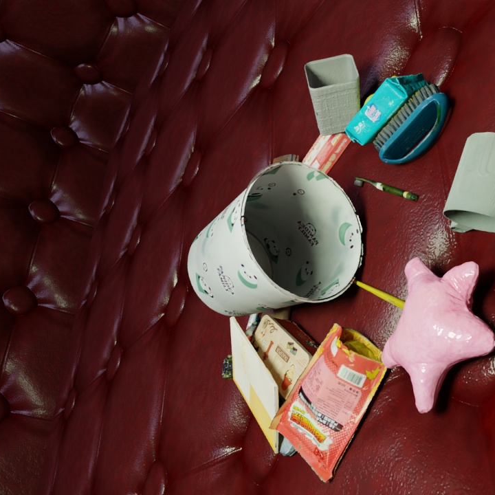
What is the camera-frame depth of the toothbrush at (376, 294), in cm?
97.3
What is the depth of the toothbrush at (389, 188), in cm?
104.0
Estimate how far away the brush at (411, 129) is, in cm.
97.9
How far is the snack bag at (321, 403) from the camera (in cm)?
93.7
